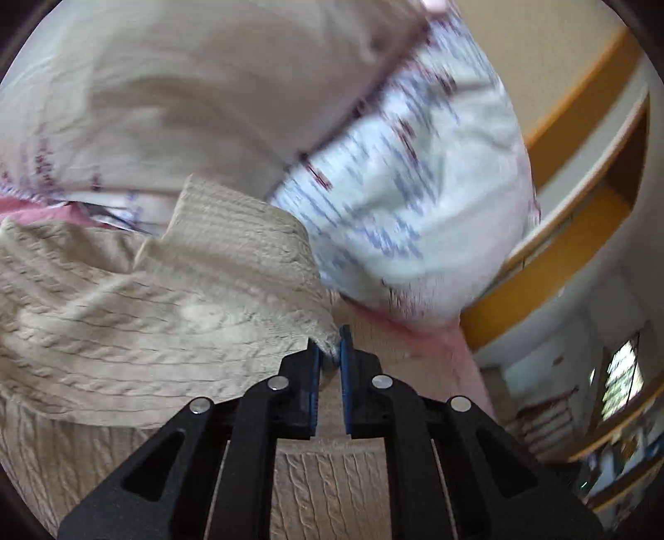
State how much farther from the camera point (347, 280) is than point (289, 434). A rough figure will do. Spell it out. -> twenty-one centimetres
Which one is deeper in the image, point (515, 219) or the sweater near (174, 299)? -> point (515, 219)
Estimate the camera's range to point (358, 374). A rough figure will do. Spell it out. -> eight centimetres
How far is point (515, 219) to point (347, 280)? A rough figure will do. Spell it out. -> twenty-nine centimetres
